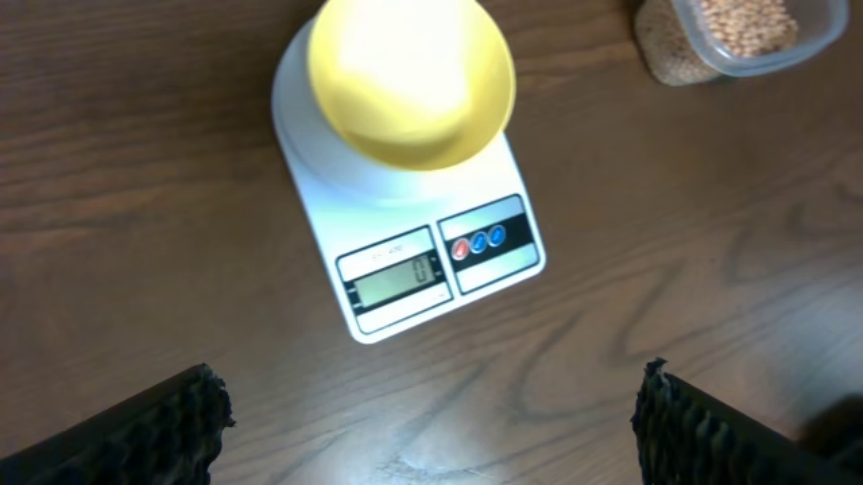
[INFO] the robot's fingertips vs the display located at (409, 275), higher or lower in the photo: lower
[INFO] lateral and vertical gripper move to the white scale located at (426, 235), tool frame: left 0.2 in / down 2.2 in
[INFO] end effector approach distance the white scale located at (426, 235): 7.9 in
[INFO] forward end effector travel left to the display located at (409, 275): 7.3 in
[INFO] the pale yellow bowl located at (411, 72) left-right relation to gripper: left
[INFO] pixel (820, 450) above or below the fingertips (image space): below
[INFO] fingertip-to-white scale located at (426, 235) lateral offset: left 0.2 in
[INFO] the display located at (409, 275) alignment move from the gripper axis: left 0.7 in / down 3.1 in
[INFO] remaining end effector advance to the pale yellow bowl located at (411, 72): 9.3 in
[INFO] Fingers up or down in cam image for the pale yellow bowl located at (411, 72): up
